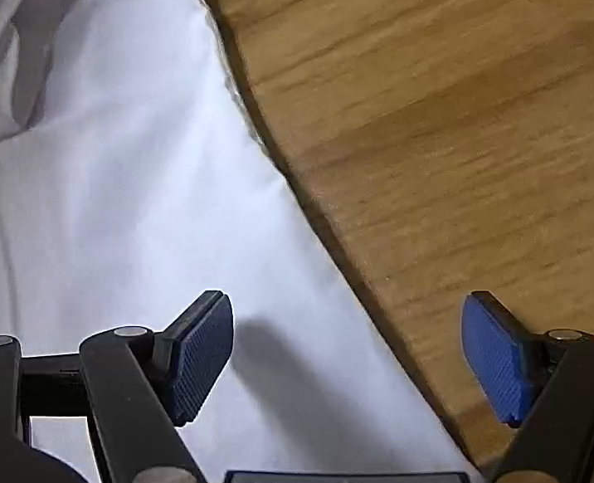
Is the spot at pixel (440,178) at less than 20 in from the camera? Yep
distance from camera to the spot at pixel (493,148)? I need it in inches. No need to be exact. Estimated at 7 in.
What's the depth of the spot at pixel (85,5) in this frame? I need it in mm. Looks like 266 mm.
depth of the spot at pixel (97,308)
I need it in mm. Close to 193 mm.
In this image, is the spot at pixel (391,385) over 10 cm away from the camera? Yep
